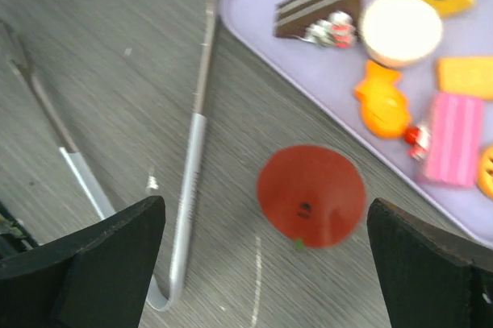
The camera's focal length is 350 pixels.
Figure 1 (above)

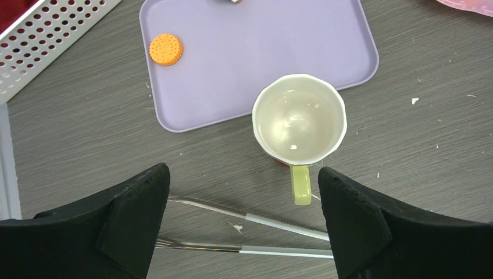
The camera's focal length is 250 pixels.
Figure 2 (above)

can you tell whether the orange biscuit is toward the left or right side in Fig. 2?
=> Left.
